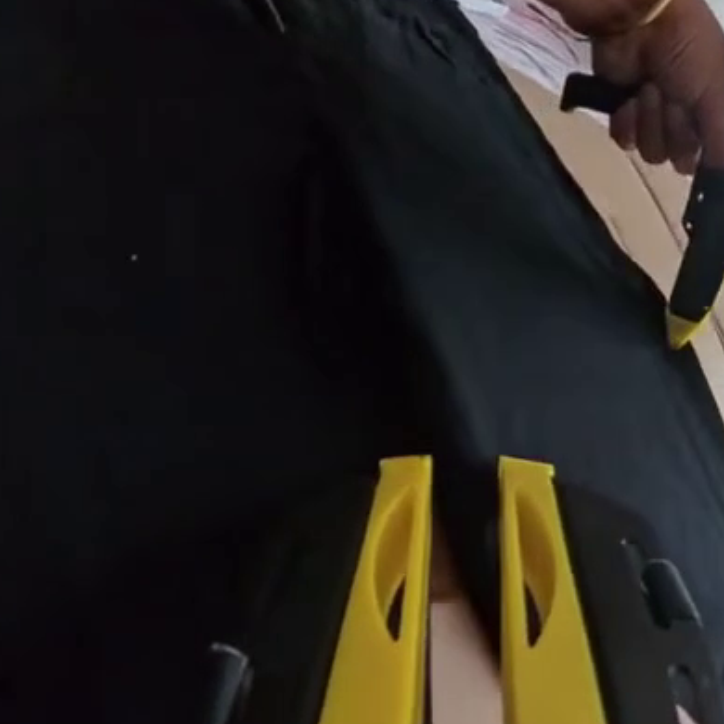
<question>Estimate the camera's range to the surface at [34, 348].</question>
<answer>approx. 0.162 meters</answer>
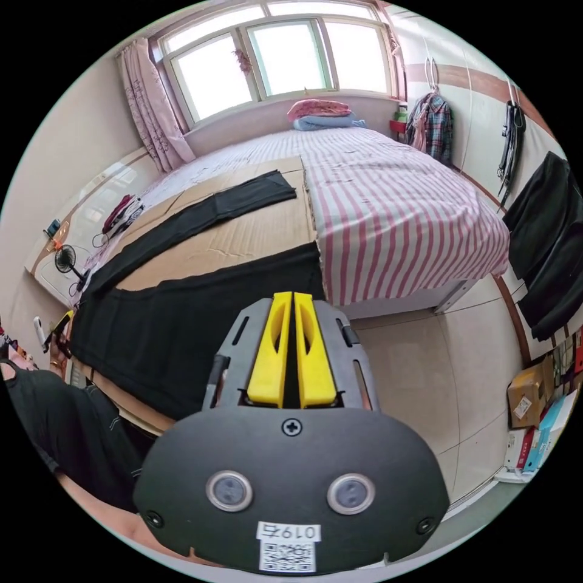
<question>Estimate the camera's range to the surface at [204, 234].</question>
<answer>approx. 0.401 meters</answer>
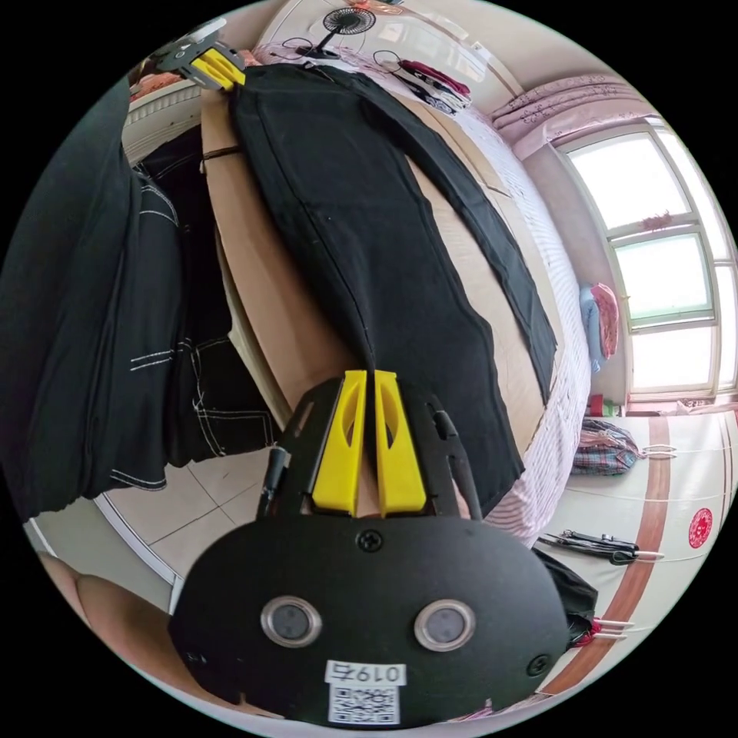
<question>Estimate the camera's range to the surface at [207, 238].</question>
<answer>approx. 0.171 meters</answer>
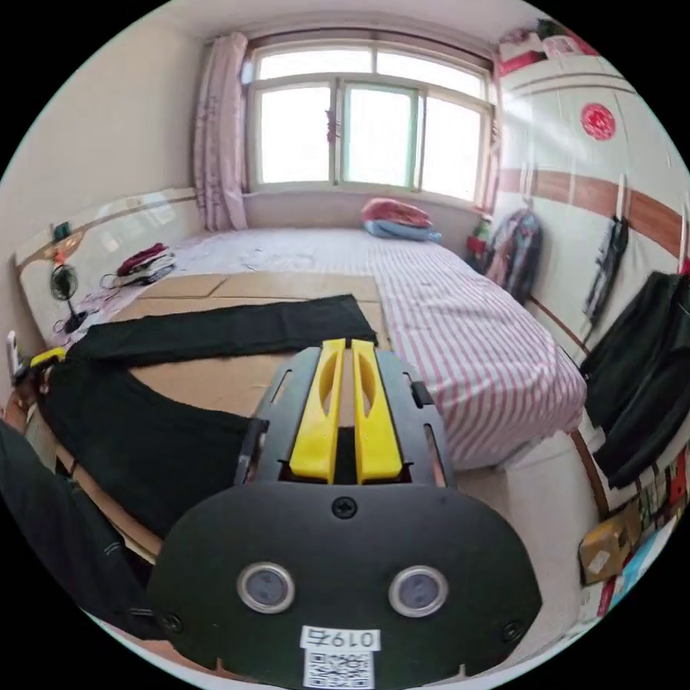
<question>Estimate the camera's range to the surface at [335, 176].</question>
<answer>approx. 2.030 meters</answer>
